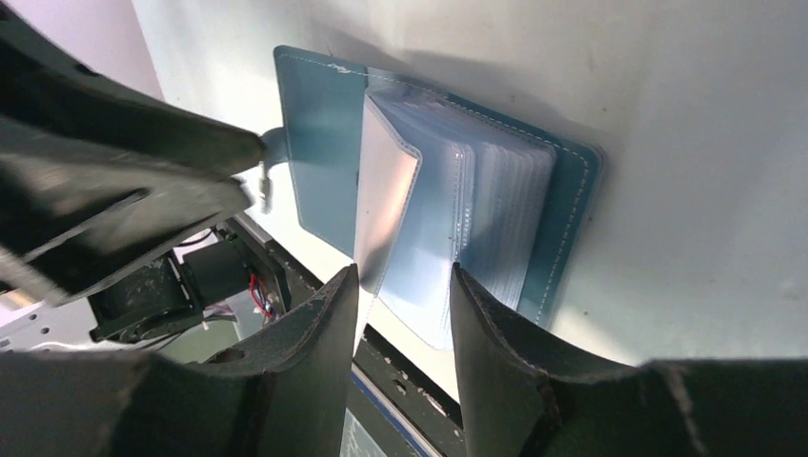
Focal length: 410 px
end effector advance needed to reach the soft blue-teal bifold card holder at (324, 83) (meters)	0.095
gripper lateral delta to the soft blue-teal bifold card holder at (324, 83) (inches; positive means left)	1.5
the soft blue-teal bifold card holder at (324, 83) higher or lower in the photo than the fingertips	higher
